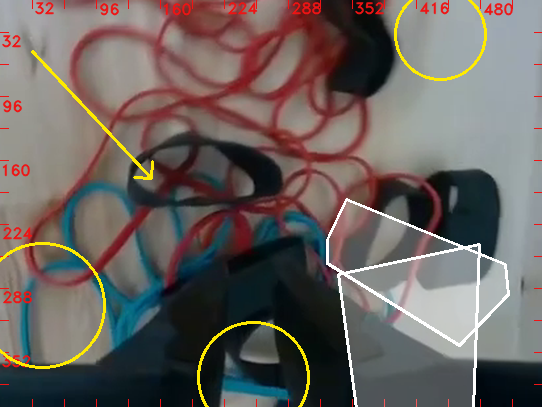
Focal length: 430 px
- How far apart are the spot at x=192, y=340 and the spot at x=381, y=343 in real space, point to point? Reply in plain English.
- In the real scene, the spot at x=192, y=340 and the spot at x=381, y=343 are separated by 2.8 cm, point to point.
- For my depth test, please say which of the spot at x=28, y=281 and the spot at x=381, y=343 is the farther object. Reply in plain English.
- Between the spot at x=28, y=281 and the spot at x=381, y=343, the one lying at greater depth is the spot at x=28, y=281.
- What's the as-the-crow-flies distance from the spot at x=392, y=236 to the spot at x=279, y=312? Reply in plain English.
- Measured point to point, the spot at x=392, y=236 and the spot at x=279, y=312 are 12.1 cm apart.
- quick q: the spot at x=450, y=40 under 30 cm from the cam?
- yes
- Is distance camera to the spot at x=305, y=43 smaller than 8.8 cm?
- no
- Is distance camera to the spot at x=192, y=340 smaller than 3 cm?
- no
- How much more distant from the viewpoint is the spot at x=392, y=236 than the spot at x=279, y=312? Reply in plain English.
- The difference in camera distance, the spot at x=392, y=236 minus the spot at x=279, y=312, is 10.9 cm.
